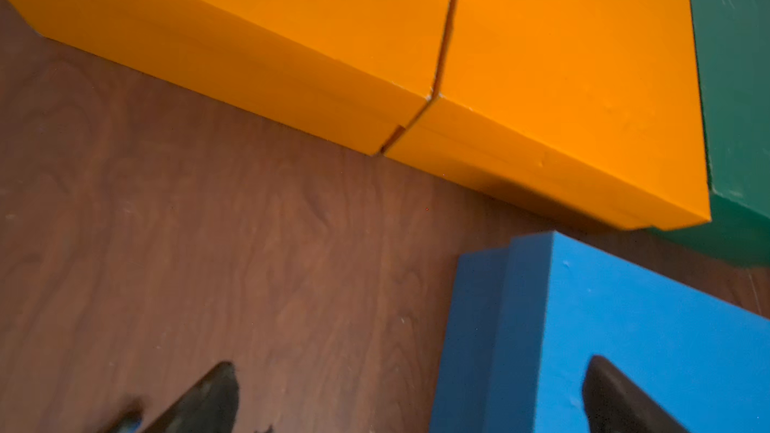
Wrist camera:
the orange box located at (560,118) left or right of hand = Right
